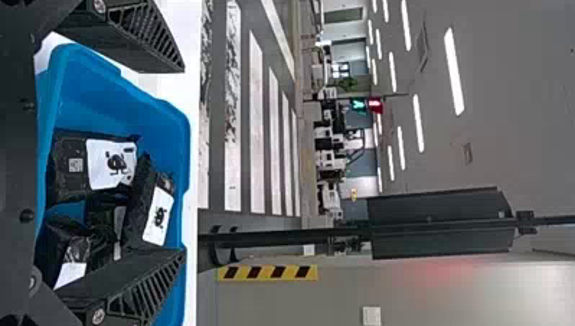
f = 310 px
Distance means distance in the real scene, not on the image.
the point at column 368, row 266 to the point at column 386, row 279 dist:
16 cm
the point at column 303, row 195 distance to camera:
720 cm
lens-to-point at column 386, row 279 distance:
224 cm
closer to camera (the point at column 516, row 266 vs the point at column 522, row 198):
the point at column 516, row 266
the point at column 288, row 286 depth value:
237 cm
the point at column 316, row 116 depth estimate:
726 cm
the point at column 368, row 266 observed depth:
232 cm
